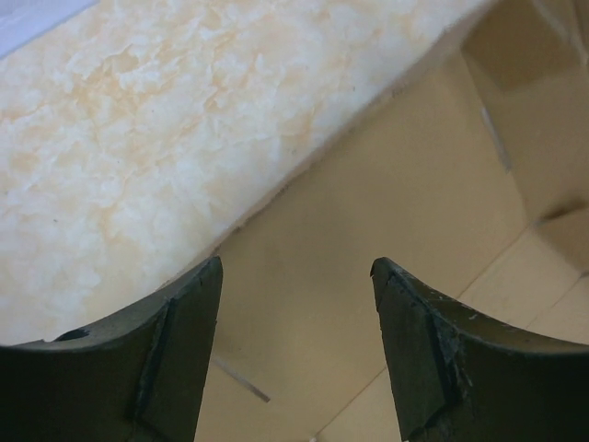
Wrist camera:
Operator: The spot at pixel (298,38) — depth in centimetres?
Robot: about 36.3 cm
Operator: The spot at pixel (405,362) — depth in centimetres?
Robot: about 10.6 cm
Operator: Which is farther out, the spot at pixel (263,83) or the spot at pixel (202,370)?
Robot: the spot at pixel (263,83)
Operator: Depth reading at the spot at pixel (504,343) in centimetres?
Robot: about 6.7 cm
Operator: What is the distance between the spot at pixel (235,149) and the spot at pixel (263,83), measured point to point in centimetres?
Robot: about 7.4 cm
